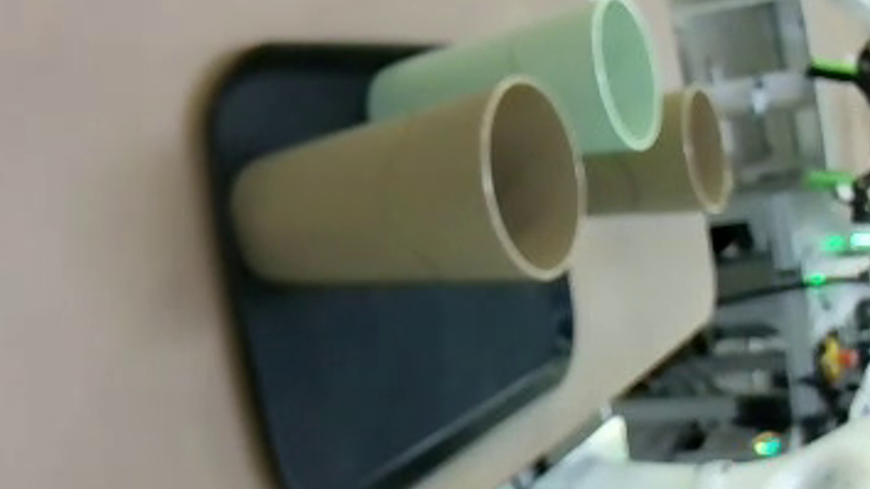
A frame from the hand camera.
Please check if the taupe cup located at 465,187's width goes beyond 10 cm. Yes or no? No
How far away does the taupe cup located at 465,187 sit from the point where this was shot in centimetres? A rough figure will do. 35
